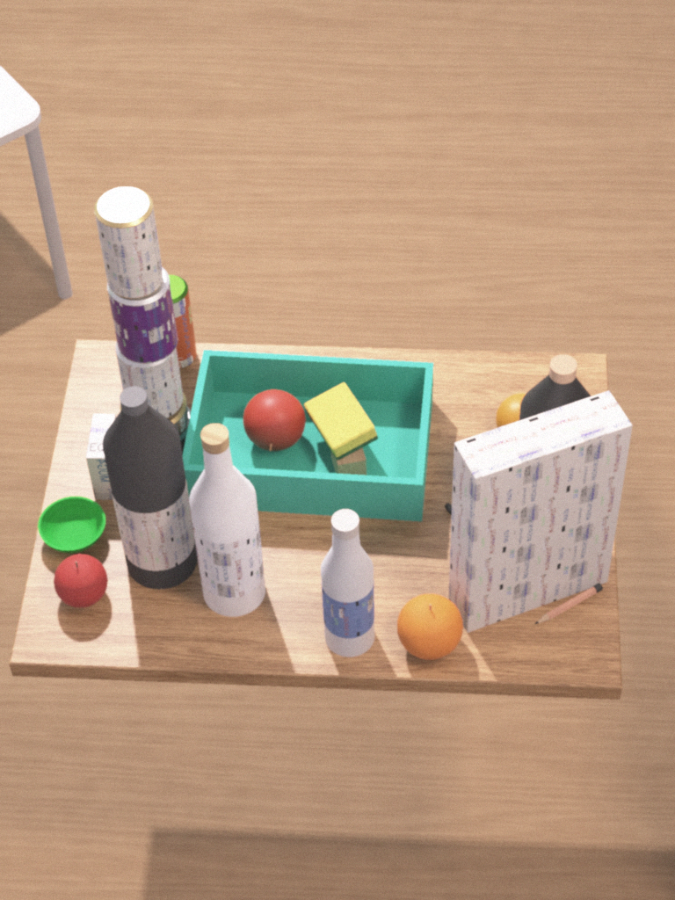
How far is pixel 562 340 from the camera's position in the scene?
339.7cm

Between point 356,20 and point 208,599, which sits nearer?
point 208,599

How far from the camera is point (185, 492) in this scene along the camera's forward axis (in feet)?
6.841

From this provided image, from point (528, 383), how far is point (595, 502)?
38.1 cm

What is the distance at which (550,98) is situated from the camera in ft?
12.587

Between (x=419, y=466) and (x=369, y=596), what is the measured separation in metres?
0.225

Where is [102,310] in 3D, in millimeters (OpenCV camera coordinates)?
(-458, -271, 3479)

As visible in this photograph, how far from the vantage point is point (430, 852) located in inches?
107.90

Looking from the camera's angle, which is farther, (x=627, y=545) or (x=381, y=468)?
(x=627, y=545)

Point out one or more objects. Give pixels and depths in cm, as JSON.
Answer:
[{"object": "bottle", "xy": [227, 530], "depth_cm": 201.7}]

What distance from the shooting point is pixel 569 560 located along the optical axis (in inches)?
82.56

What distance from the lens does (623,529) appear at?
3.115 metres

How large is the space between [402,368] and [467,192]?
1435 mm

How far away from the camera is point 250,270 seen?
3.537m

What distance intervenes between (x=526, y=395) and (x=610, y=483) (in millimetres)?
140

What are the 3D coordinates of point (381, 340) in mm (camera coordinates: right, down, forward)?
(83, -209, 3410)

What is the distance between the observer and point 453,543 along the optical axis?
6.756 ft

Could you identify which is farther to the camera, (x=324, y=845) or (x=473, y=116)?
(x=473, y=116)
